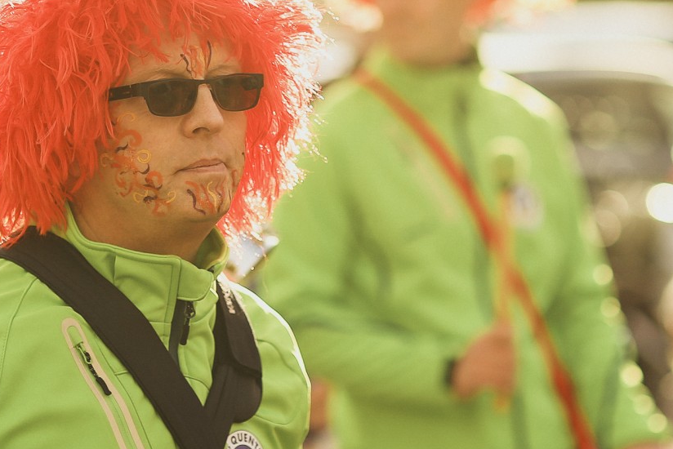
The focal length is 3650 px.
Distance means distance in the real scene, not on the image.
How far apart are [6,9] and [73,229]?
324mm

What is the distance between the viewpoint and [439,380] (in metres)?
8.07

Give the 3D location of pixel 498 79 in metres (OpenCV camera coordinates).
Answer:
(0.40, -0.36, 9.12)

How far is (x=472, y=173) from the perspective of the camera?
8.58 meters

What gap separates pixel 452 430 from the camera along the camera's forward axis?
8.33 m

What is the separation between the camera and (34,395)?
4716mm

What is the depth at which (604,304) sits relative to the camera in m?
8.84

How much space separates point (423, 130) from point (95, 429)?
392 centimetres

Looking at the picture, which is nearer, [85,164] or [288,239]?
[85,164]

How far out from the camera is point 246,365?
16.8 feet

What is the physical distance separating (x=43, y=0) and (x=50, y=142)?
21 cm

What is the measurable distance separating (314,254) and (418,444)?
50cm

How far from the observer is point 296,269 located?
8367mm

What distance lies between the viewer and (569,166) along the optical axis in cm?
889

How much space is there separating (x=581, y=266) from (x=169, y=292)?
3902 millimetres

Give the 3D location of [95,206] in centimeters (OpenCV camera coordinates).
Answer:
(-34, -3, 509)

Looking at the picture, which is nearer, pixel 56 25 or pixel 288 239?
pixel 56 25

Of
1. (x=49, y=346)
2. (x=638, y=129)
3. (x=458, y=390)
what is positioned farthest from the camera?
(x=638, y=129)

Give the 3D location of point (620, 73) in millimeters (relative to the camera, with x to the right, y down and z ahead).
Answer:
(2085, -1107, 26833)

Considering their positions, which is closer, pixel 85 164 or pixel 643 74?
pixel 85 164

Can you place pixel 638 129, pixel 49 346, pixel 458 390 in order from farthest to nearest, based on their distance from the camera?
pixel 638 129, pixel 458 390, pixel 49 346

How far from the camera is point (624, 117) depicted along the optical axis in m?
26.4

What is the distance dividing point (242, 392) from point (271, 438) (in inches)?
5.9
